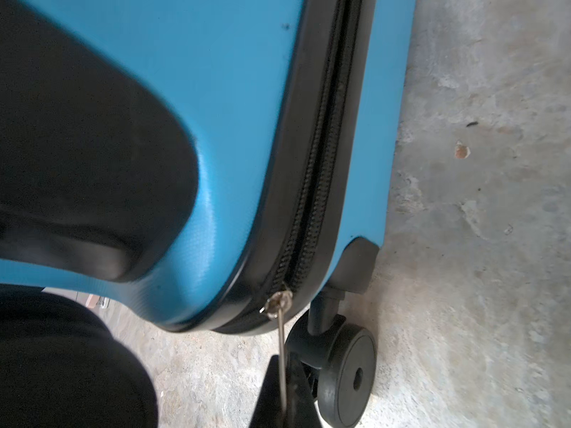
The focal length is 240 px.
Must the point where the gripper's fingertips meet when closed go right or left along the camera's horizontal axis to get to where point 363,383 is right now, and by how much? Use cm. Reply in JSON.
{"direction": "right", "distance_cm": 5.4}

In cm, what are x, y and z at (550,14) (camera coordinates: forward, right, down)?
(15.5, 15.6, -11.0)

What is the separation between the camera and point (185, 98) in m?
0.061

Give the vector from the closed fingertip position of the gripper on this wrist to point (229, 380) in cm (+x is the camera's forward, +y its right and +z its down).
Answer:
(16.4, -5.8, 11.7)

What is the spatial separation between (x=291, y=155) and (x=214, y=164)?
0.026 metres

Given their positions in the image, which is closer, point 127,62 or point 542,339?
point 127,62

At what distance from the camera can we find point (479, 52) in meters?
0.175

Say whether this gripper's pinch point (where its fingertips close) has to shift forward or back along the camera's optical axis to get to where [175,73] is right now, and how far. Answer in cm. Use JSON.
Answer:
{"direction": "back", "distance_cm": 3.1}

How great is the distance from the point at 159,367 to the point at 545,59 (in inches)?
20.12

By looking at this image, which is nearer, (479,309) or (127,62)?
(127,62)

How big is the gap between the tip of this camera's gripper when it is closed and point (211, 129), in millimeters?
83

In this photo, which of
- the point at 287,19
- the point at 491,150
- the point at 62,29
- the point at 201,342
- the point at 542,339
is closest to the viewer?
the point at 62,29

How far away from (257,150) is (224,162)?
12mm

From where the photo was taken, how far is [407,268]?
0.556ft

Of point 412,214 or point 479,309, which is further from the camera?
point 412,214

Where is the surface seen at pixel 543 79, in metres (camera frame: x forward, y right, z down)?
(0.149, 0.149, -0.073)

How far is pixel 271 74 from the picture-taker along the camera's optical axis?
0.077 meters

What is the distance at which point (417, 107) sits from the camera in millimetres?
193

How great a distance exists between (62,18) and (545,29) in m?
0.234

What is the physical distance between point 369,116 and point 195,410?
1.149 feet

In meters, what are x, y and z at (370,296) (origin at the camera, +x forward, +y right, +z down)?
(0.180, 0.064, 0.059)

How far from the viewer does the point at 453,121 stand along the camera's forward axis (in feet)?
0.572

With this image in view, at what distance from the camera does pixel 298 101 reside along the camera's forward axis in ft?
0.262

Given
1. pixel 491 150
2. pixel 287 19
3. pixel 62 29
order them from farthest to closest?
pixel 491 150, pixel 287 19, pixel 62 29

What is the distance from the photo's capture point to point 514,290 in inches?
5.24

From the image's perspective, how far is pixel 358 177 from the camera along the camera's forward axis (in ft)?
0.417

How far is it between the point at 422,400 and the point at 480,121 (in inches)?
6.72
